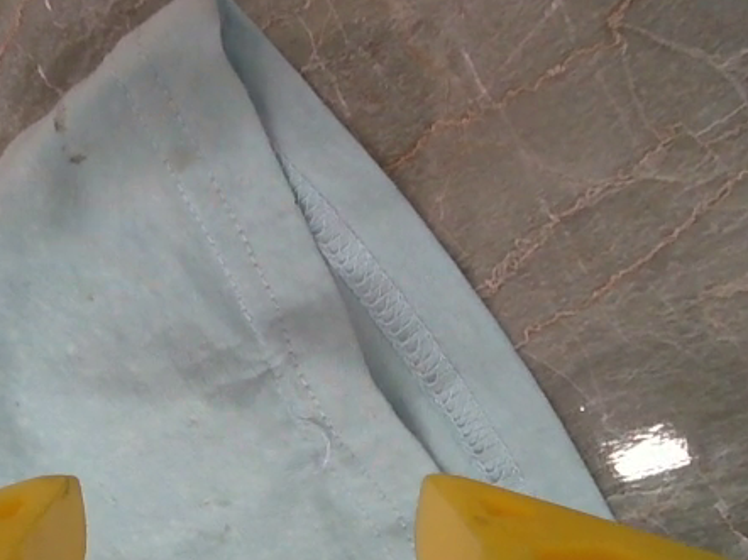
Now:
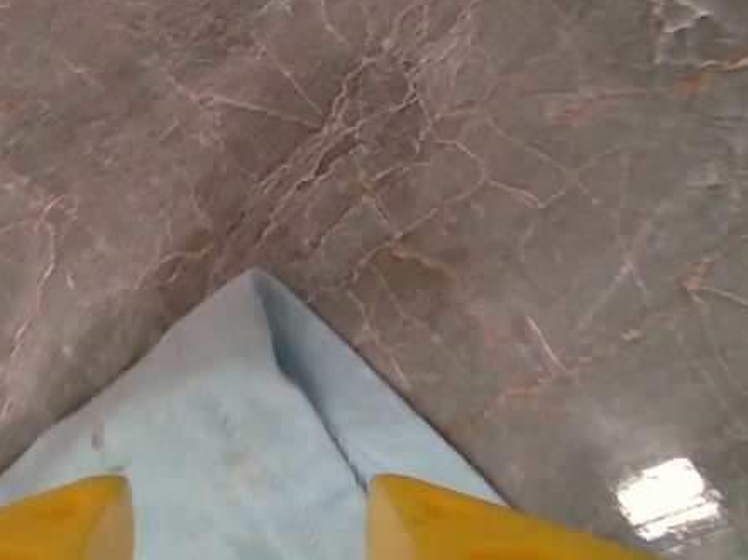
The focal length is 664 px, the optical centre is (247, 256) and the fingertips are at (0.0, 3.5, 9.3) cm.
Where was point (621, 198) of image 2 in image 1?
out of view
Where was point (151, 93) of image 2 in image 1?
out of view
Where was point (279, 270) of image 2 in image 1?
out of view
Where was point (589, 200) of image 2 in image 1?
out of view
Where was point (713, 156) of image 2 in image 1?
out of view
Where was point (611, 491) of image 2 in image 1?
[527, 226]
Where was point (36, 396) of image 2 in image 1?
[10, 116]
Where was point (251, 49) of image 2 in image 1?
out of view
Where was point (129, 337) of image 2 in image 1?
[97, 59]
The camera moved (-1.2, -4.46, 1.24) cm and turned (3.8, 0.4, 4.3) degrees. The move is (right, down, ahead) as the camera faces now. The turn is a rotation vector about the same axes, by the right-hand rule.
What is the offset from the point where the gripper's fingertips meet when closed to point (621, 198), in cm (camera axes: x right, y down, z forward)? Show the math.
Same point in image 1: out of view, so can't triangulate
Depth ≈ 11.0 cm
Right of the camera = (x - centre x) * depth / focal length = (621 - 247) * 11.0 / 664 = 6.2 cm
Down from the camera = (y - centre y) * depth / focal length = (198 - 256) * 11.0 / 664 = -1.0 cm
Offset = (right, down, depth) - fingertips = (6.2, -1.0, 11.0) - (0.0, 3.5, 9.3) = (6.2, -4.5, 1.7) cm
Is that point where the fingertips would close? no
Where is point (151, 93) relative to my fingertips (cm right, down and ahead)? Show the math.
Same point in image 1: out of view, so can't triangulate
Depth ≈ 11.6 cm
Right of the camera = (x - centre x) * depth / focal length = (151 - 247) * 11.6 / 664 = -1.7 cm
Down from the camera = (y - centre y) * depth / focal length = (93 - 256) * 11.6 / 664 = -2.8 cm
Offset = (right, down, depth) - fingertips = (-1.7, -2.8, 11.6) - (0.0, 3.5, 9.3) = (-1.7, -6.3, 2.3) cm
Is that point where the fingertips would close? no
